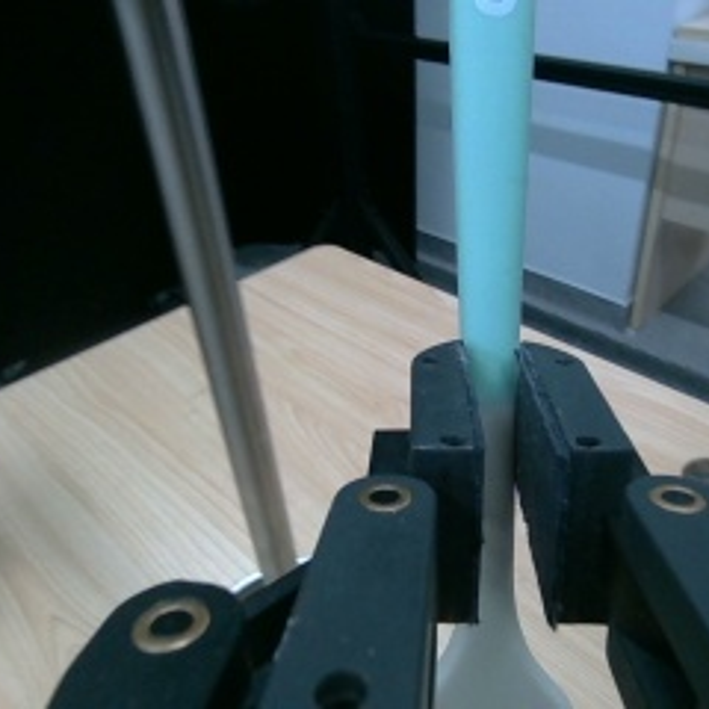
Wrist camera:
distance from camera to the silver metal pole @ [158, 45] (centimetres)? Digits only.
17.9
